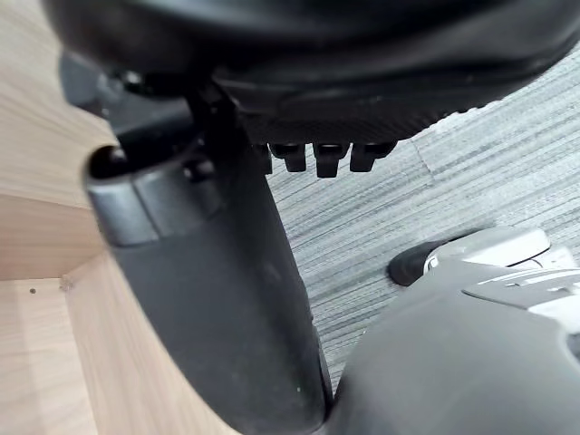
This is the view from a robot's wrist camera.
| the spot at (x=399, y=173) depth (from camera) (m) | 0.57 |
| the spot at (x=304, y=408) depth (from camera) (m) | 0.07 |
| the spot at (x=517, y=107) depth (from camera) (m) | 0.52 |
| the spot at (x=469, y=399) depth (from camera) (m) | 0.08 |
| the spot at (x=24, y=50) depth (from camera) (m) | 0.27 |
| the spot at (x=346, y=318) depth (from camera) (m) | 0.58 |
